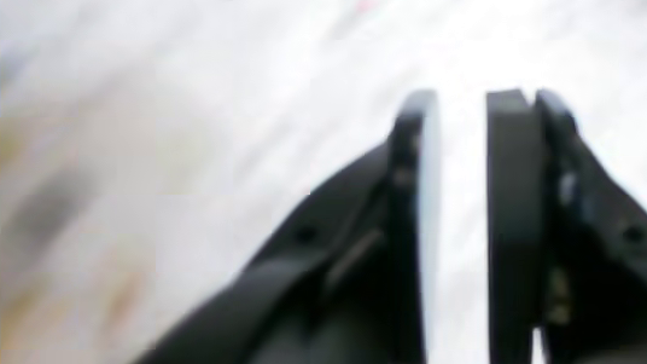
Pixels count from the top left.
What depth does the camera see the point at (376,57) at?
As far as I can tell, the point at (376,57) is 21.5 cm from the camera.
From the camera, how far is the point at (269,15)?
In camera coordinates, the point at (269,15) has a depth of 21.7 cm.
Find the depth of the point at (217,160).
Relative to the camera, the point at (217,160) sits at a depth of 21.1 cm.
